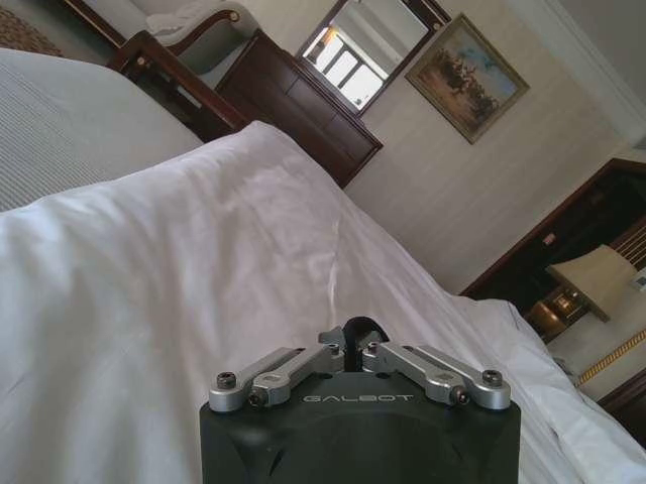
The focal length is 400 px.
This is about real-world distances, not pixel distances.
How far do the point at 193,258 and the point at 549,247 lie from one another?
3.626 metres

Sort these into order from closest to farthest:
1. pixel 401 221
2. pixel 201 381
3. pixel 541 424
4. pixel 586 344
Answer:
pixel 201 381
pixel 541 424
pixel 586 344
pixel 401 221

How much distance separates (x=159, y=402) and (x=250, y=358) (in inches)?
4.78

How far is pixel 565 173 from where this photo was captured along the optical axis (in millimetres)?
3372

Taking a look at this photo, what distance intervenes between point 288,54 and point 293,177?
2.032m

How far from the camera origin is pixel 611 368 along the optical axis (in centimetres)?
211.3

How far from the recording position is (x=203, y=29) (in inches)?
94.04

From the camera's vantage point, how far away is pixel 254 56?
105.75 inches

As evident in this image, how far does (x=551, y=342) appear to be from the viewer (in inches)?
99.88

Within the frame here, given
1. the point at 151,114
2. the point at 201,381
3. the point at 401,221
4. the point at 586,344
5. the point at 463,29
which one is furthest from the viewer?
the point at 401,221

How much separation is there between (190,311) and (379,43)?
318.1 cm

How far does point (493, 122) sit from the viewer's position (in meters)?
3.241

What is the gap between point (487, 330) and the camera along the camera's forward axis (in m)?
1.428

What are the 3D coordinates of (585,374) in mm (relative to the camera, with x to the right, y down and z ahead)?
(1445, 706, 2194)

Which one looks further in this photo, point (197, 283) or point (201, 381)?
point (197, 283)

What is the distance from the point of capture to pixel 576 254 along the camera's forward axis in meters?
3.261

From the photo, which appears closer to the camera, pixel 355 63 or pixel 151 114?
pixel 151 114

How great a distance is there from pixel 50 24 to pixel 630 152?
4291 mm

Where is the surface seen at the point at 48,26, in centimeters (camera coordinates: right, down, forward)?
(-170.8, -136.6, 243.5)

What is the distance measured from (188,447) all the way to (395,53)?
10.873ft

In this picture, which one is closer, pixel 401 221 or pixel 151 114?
pixel 151 114

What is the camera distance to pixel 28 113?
712 millimetres

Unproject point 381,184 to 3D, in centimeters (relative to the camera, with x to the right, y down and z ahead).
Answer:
(47.7, -54.8, 342.6)
